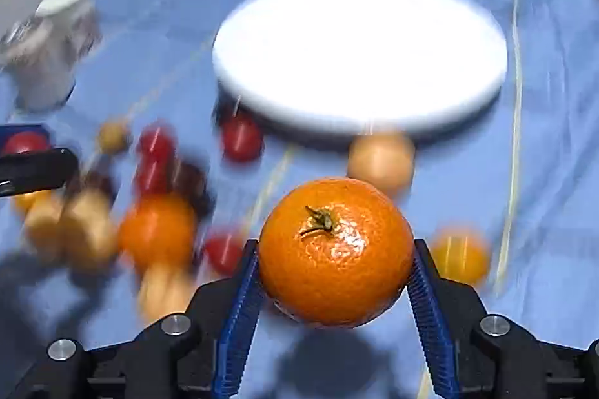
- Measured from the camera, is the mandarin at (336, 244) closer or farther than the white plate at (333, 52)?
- closer
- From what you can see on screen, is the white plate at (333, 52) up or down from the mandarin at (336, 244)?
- up
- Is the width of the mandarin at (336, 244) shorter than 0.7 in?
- no
